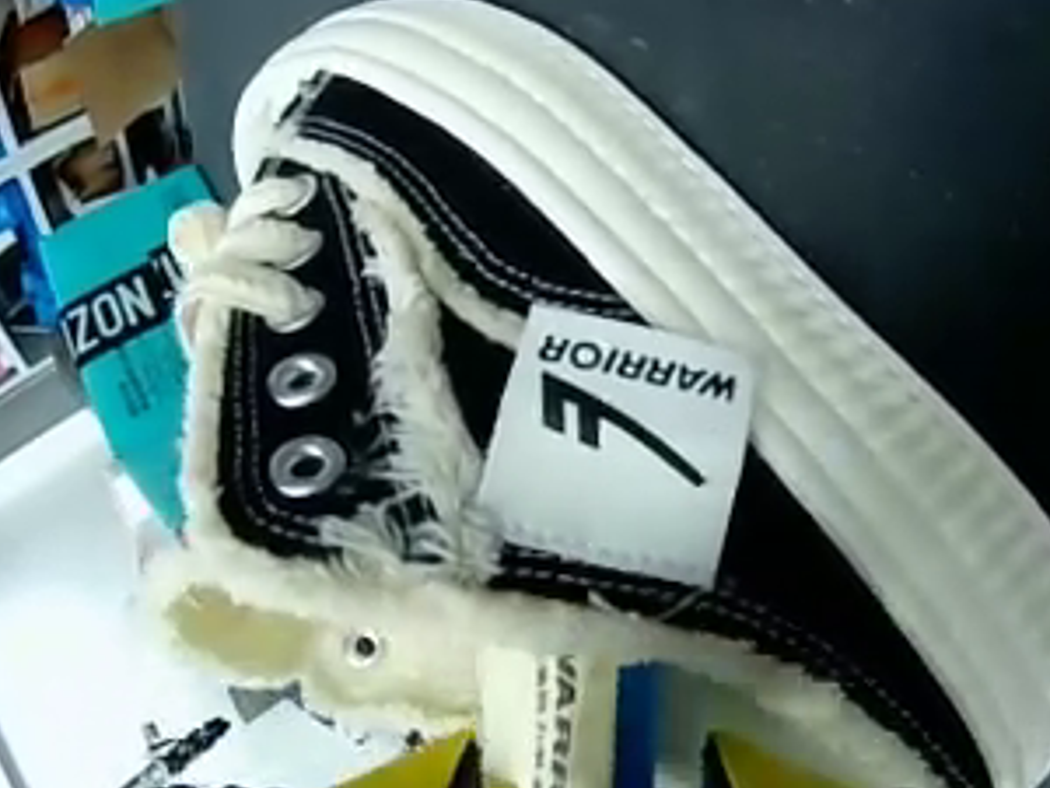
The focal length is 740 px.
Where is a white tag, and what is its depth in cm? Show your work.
Pixel: (621, 436)
Edges: (497, 416), (735, 473)
Apparent span = √((735 - 497)² + (473 - 416)²) = 245 px
Actual span ≈ 3.7 cm
Distance = focal length · actual span / apparent span = 740 · 3.7 / 245 = 11.2 cm
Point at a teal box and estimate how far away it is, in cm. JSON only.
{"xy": [117, 278], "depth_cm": 43.4}
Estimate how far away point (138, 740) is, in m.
2.767
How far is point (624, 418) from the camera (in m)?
0.110
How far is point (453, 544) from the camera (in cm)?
10.6
